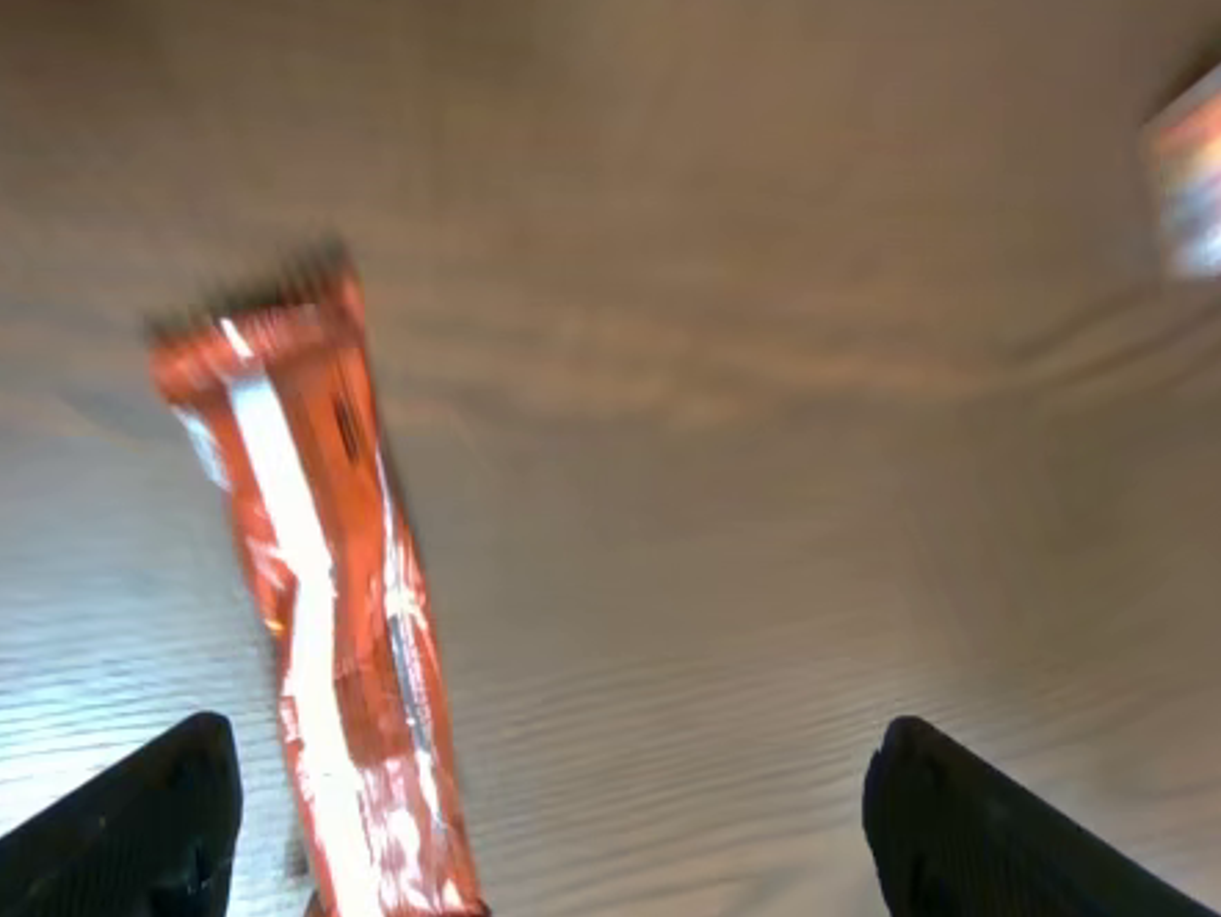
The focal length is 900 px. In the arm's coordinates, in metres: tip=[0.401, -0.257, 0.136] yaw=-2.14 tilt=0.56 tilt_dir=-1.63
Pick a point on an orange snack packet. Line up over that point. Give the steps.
Orange snack packet: pixel (261, 365)
Where the gripper would land: (273, 498)
Error right in the picture: about 0.000 m
Error up in the picture: about 0.030 m
Picture right, in the arm's axes = (cos(yaw), sin(yaw)) = (cos(-2.14), sin(-2.14)) = (-0.539, -0.842)
Picture up, in the arm's axes = (-sin(yaw), cos(yaw)) = (0.842, -0.539)
Move = error right * picture right + error up * picture up = 0.000 * (-0.539, -0.842) + 0.030 * (0.842, -0.539) = (0.025, -0.016) m
Goal = tip + move = (0.401, -0.257) + (0.025, -0.016) = (0.426, -0.273) m
Length of the move = sqrt(0.025^2 + (-0.016)^2) = 0.030 m
Lined up to begin with (within 0.02 m)? 0.030 >= 0.02, so no
